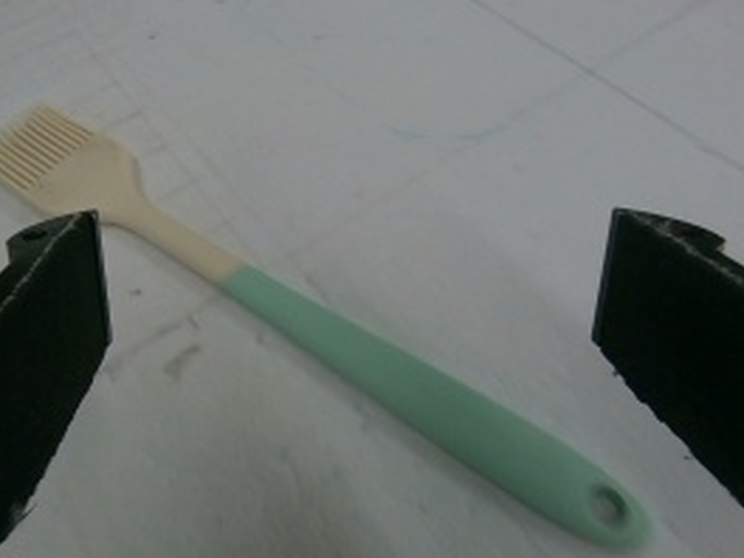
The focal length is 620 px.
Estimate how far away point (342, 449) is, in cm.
13.6
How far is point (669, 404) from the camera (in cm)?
8.4
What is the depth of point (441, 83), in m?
0.207
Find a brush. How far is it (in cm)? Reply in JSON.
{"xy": [325, 348], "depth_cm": 14.9}
